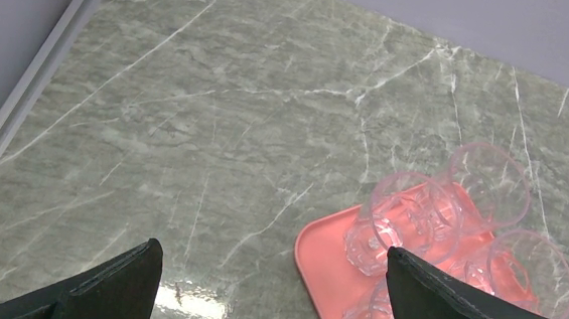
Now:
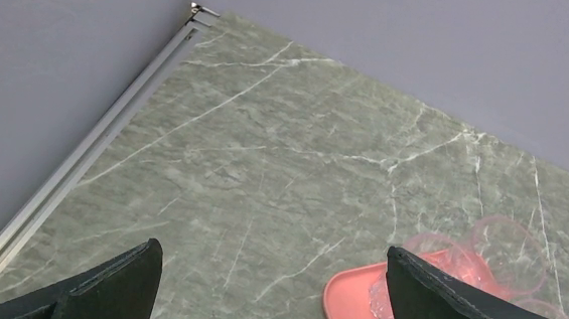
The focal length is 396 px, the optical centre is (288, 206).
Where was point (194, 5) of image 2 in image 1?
out of view
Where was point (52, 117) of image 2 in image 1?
out of view
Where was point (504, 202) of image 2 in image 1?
[483, 123]
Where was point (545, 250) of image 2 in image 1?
[528, 169]
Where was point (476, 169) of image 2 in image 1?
[452, 89]
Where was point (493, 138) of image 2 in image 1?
[469, 51]
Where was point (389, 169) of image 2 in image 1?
[356, 100]
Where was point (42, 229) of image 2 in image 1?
out of view
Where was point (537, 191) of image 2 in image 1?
[518, 106]
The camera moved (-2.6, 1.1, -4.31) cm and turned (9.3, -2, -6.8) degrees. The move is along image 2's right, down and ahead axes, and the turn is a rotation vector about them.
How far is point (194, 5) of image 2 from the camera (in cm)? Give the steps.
Match in image 1: out of view, so can't triangulate
Depth by eye ≈ 61.9 cm
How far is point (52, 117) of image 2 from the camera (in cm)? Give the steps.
Match in image 1: out of view, so can't triangulate
Depth by eye ≈ 42.1 cm
